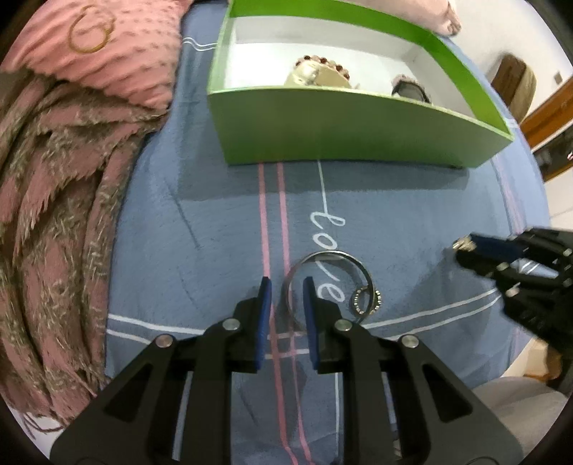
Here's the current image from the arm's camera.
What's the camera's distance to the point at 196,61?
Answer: Roughly 17.8 cm.
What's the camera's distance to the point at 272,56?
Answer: Roughly 19.0 cm.
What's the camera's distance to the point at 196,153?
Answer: Roughly 15.3 cm.
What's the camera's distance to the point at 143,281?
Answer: Roughly 12.7 cm.
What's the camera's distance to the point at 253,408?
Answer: Roughly 11.4 cm.
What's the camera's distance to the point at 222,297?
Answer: Roughly 13.2 cm.
